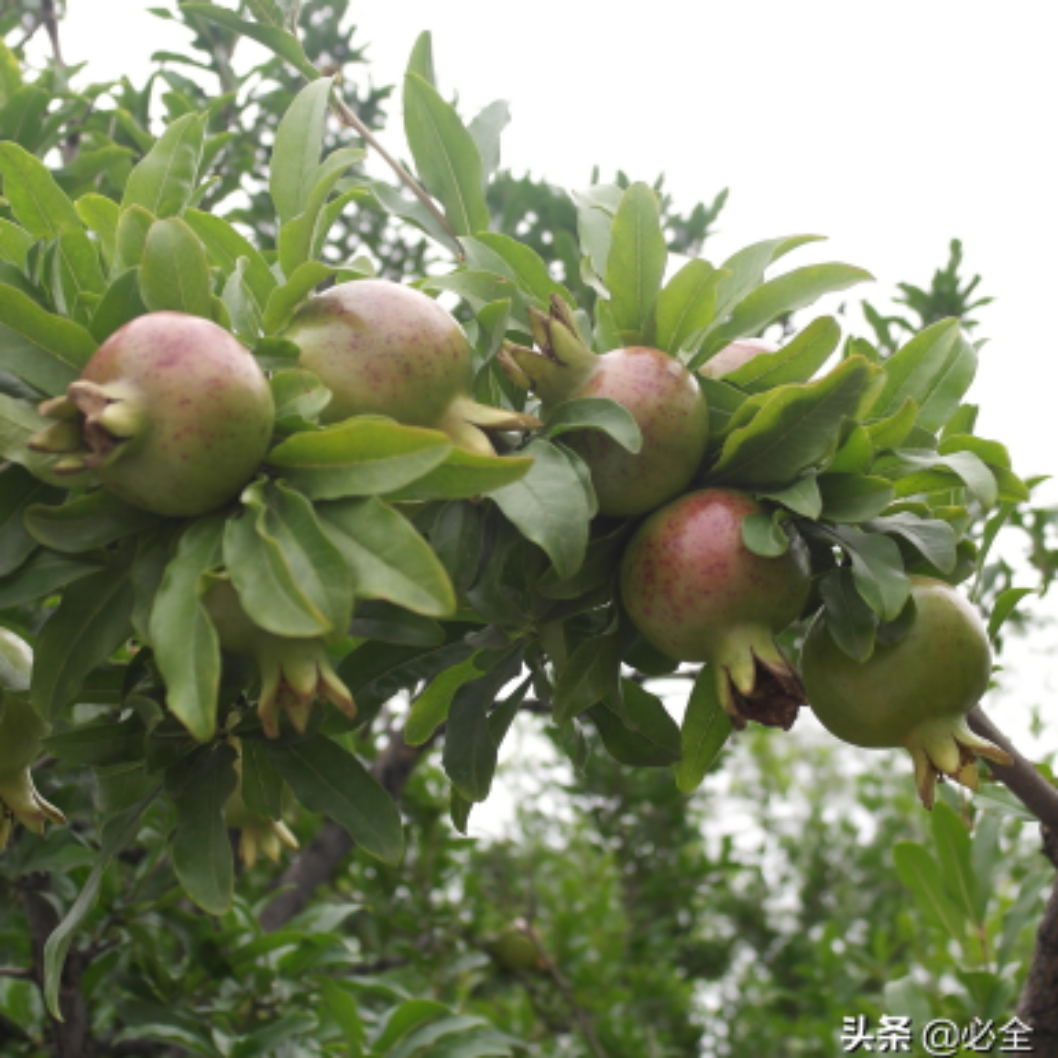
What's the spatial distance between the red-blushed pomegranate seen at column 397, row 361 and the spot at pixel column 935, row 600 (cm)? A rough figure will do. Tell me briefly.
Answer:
19 cm
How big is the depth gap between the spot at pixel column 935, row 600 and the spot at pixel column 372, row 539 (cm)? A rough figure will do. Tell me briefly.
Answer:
About 8 cm further away.
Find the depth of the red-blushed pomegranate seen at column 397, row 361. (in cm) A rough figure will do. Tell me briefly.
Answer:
Depth: 51 cm.
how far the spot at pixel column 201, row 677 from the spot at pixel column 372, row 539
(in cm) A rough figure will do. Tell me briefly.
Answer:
Estimated: 6 cm.
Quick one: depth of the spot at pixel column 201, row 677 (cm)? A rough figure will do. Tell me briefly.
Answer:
It's about 44 cm away.
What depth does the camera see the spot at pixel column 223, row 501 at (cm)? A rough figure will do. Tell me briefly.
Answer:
Roughly 48 cm.
